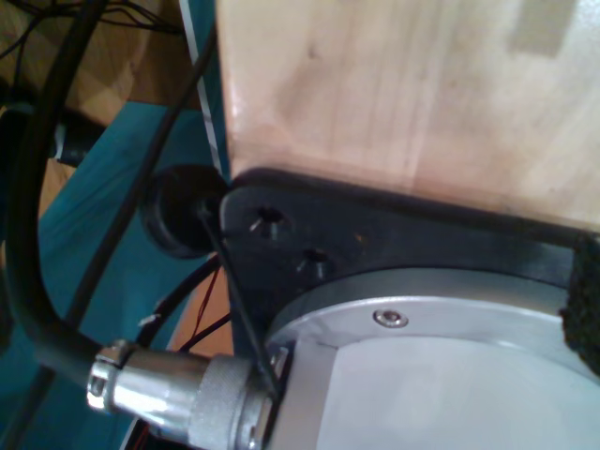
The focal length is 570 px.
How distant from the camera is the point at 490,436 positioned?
0.119 m

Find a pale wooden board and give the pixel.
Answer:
(403, 95)

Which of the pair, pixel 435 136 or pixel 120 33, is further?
pixel 120 33

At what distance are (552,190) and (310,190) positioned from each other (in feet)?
0.164

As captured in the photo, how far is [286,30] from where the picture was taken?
0.105 metres

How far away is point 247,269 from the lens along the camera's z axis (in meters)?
0.154

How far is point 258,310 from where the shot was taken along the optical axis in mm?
167

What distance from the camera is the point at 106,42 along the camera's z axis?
1.175m

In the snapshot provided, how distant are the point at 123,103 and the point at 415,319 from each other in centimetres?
125.8

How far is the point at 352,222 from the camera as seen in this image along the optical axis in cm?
13.0

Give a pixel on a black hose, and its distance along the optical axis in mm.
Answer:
[22, 234], 189 mm

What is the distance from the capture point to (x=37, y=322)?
0.550 feet

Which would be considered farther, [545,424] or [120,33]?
[120,33]

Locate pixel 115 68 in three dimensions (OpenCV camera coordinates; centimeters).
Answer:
(-38.6, -33.9, 122.0)

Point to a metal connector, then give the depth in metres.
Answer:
[177,388], 0.151 metres

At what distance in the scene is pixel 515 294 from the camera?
12.4 centimetres

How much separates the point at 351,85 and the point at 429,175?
0.087 ft

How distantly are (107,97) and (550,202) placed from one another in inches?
50.93

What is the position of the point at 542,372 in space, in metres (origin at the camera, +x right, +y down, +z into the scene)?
(0.055, 0.033, 0.130)
